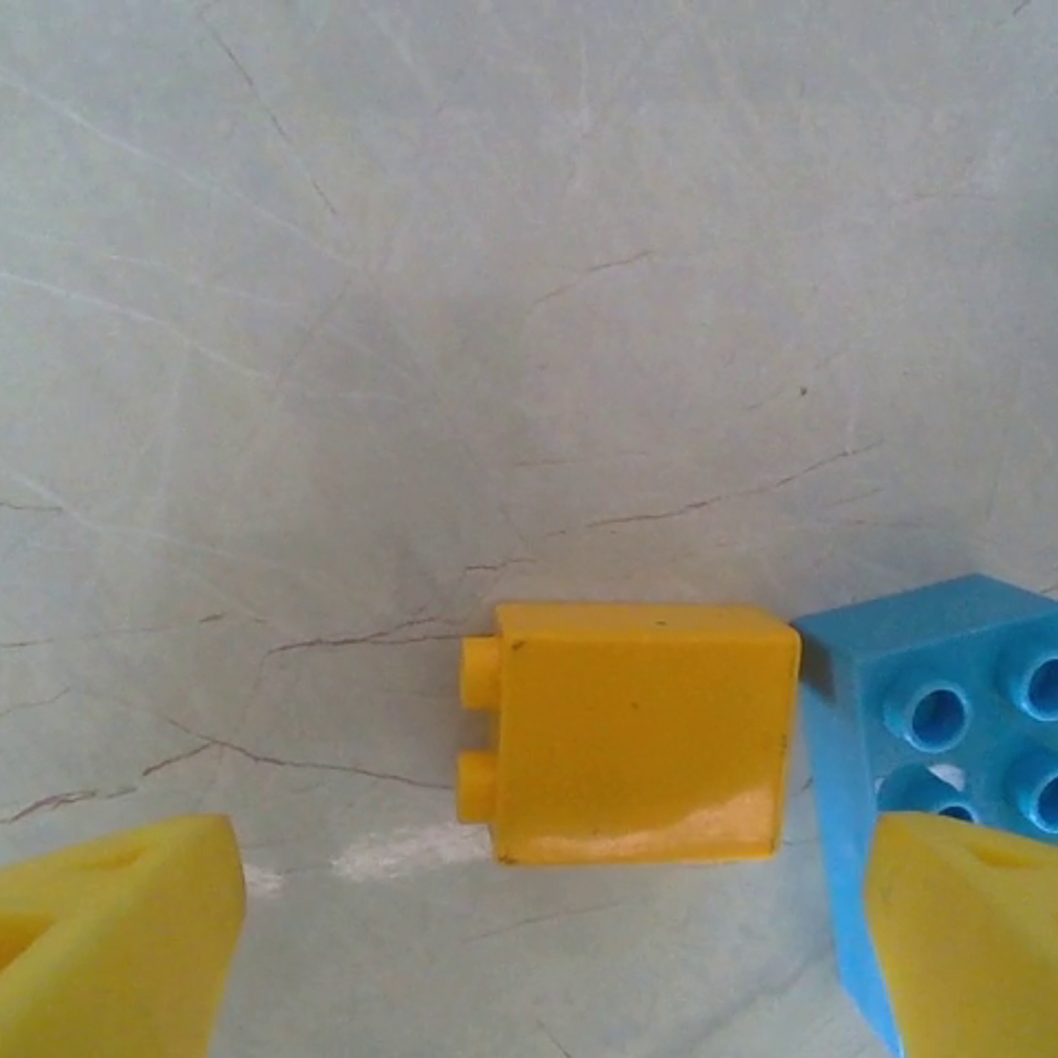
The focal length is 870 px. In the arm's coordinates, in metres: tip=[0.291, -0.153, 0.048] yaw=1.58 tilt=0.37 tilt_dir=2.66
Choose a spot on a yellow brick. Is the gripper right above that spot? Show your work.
Yellow brick: pixel (627, 735)
Where the gripper would land: (529, 795)
Error right in the image: about 0.012 m
Error up in the image: about 0.007 m
Image right, in the arm's axes = (cos(yaw), sin(yaw)) = (cos(1.58), sin(1.58)) = (-0.009, 1.000)
Image up, in the arm's axes = (-sin(yaw), cos(yaw)) = (-1.000, -0.009)
Move = error right * image right + error up * image up = 0.012 * (-0.009, 1.000) + 0.007 * (-1.000, -0.009) = (-0.007, 0.012) m
New position = tip + move = (0.291, -0.153) + (-0.007, 0.012) = (0.284, -0.141) m
Distance to move = sqrt((-0.007)^2 + 0.012^2) = 0.014 m
Lined up (within 0.02 m)? 0.014 < 0.02, so yes
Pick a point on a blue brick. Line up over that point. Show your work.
Blue brick: pixel (957, 728)
Where the gripper would land: (529, 795)
Error right in the image: about 0.052 m
Error up in the image: about 0.008 m
Image right, in the arm's axes = (cos(yaw), sin(yaw)) = (cos(1.58), sin(1.58)) = (-0.009, 1.000)
Image up, in the arm's axes = (-sin(yaw), cos(yaw)) = (-1.000, -0.009)
Move = error right * image right + error up * image up = 0.052 * (-0.009, 1.000) + 0.008 * (-1.000, -0.009) = (-0.008, 0.052) m
New position = tip + move = (0.291, -0.153) + (-0.008, 0.052) = (0.283, -0.101) m
Distance to move = sqrt((-0.008)^2 + 0.052^2) = 0.053 m
Lined up already (within 0.02 m)? 0.053 >= 0.02, so no
